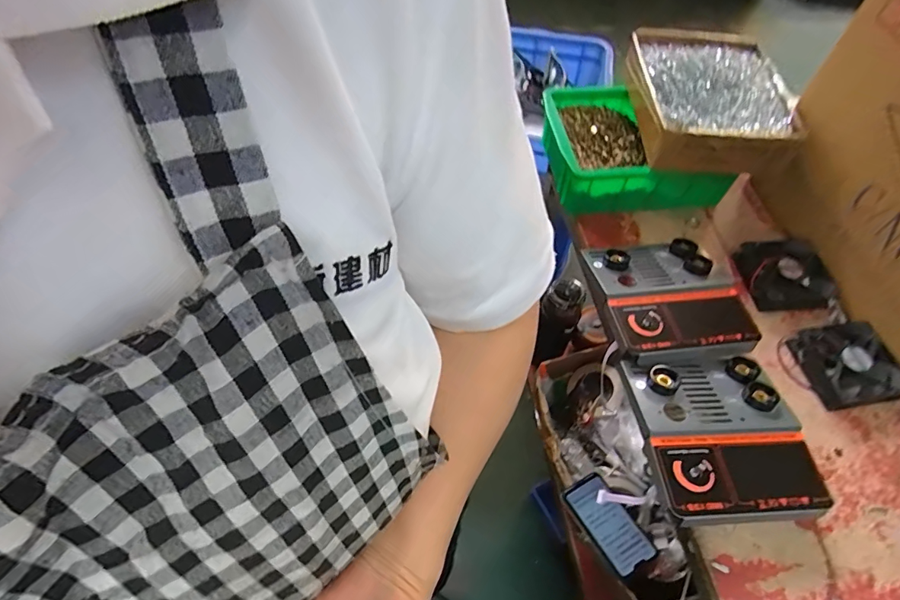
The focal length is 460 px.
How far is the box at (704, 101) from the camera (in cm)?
60.2
